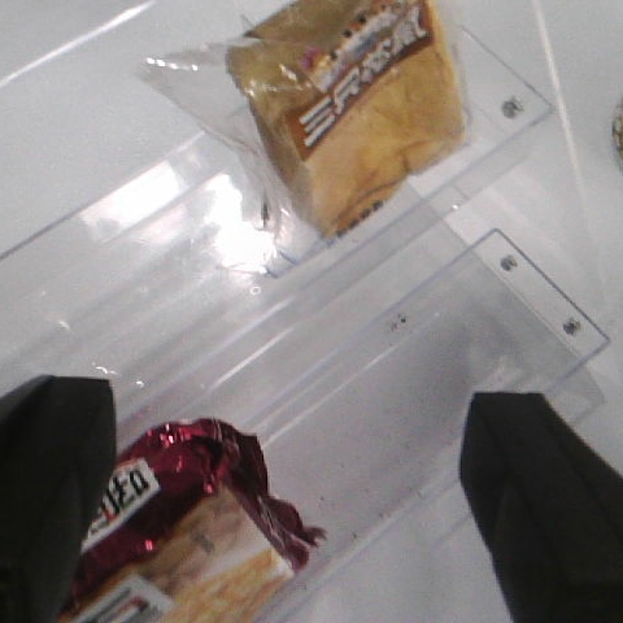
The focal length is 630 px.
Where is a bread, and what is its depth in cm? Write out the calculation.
Position in the image: (349, 85)
Edge pixels: (264, 140), (451, 56)
Apparent size = √((451 − 264)² + (140 − 56)²) = 205 px
True size ≈ 7.3 cm
Distance from the camera = focal length × true size ÷ apparent size = 630 × 7.3 ÷ 205 = 22.4 cm
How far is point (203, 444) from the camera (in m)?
0.21
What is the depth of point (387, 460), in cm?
32.2
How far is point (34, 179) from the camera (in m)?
0.40
